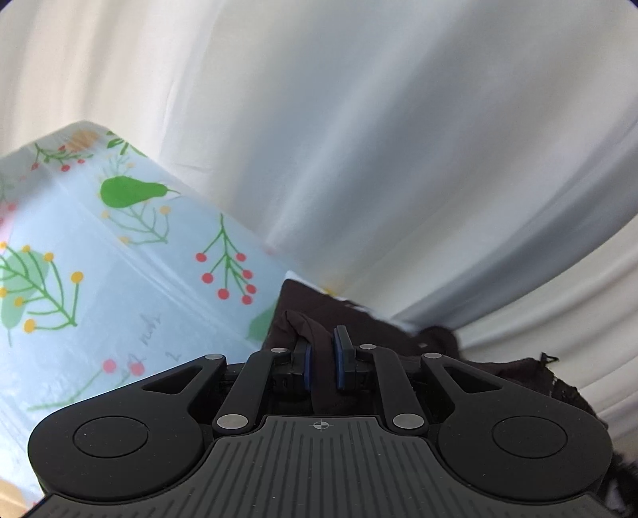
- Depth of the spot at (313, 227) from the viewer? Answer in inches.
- I'd estimate 14.3 in.
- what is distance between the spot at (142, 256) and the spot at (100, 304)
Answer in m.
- 0.071 m or so.
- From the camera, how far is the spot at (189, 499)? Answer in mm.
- 35 mm from the camera.
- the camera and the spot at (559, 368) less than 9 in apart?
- no
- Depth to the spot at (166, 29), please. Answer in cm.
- Around 24.8 cm.
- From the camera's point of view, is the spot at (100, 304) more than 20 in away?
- no
